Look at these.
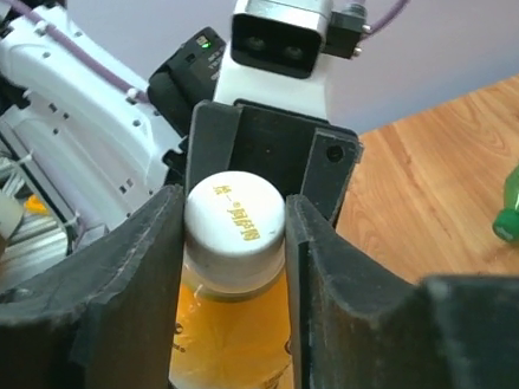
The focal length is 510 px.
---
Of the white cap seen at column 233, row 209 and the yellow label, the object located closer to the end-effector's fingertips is the white cap.
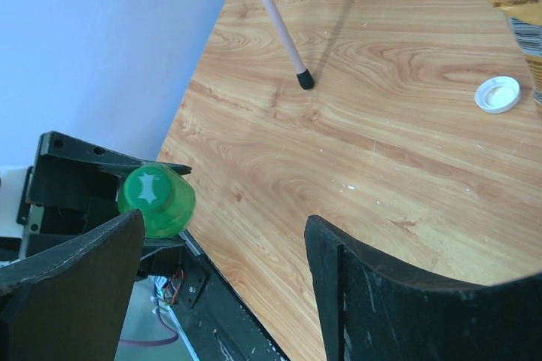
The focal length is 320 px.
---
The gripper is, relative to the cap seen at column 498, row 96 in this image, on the left.
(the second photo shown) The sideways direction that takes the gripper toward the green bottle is left.
